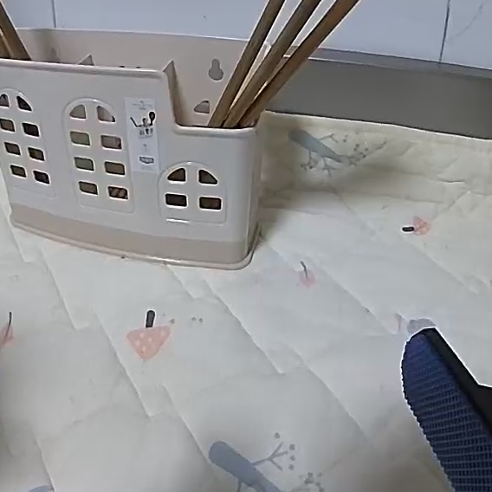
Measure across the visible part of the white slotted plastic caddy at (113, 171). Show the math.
Actual size ≈ 15.5 cm
Edges: (109, 252), (121, 33)
Size in the image = √((121 − 109)² + (252 − 33)²) = 219 px
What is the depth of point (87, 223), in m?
0.375
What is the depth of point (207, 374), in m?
0.289
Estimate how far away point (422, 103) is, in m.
0.391
